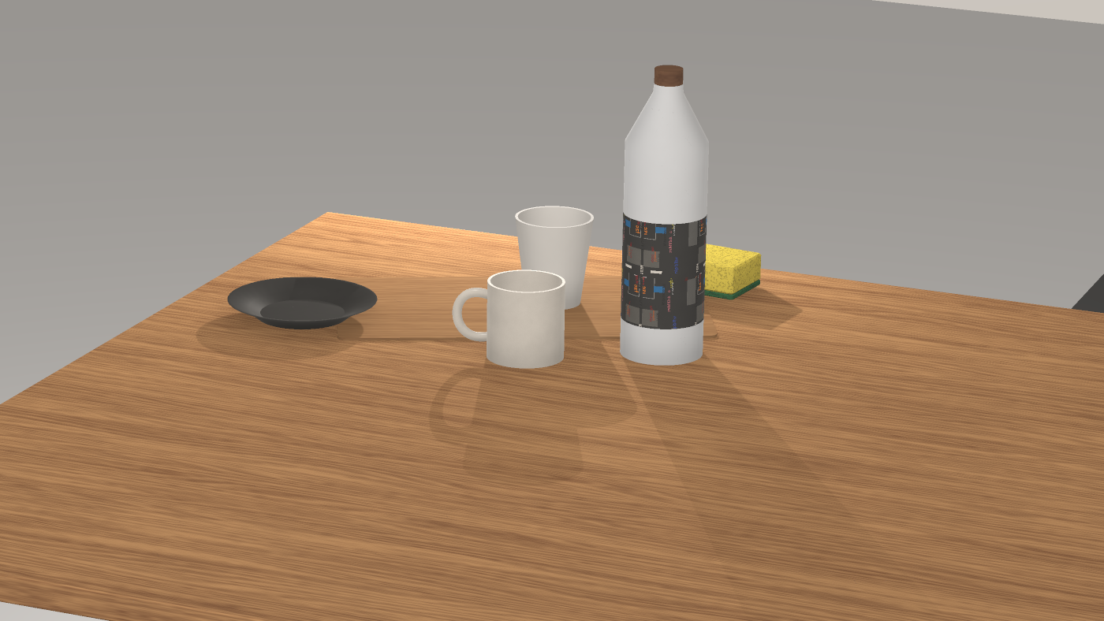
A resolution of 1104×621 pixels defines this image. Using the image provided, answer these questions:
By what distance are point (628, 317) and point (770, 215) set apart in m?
3.035

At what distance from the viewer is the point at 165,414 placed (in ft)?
12.708

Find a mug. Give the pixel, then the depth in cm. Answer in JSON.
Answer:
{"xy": [520, 318], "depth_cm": 401.9}

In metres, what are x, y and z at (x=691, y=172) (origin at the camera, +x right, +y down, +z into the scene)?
(0.145, -0.144, 3.997)

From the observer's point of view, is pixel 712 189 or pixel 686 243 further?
pixel 712 189

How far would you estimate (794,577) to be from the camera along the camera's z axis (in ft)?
11.406

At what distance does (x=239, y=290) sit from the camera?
4.208m

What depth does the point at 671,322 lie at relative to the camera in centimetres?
403.9

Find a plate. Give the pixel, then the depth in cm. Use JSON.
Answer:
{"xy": [302, 301], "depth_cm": 422.2}

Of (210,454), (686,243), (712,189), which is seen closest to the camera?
(210,454)

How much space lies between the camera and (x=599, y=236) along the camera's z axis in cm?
691.7

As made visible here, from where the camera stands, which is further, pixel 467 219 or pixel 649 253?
pixel 467 219

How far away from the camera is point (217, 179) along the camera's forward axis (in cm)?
723.9

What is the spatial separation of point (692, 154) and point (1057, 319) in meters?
0.504

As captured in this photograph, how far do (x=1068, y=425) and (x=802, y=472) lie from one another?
0.317 metres

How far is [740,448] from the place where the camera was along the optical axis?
3.806m

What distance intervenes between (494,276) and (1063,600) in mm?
868

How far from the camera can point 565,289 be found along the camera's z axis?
4213 mm

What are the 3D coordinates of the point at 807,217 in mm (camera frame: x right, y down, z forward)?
(468, -172, 7062)
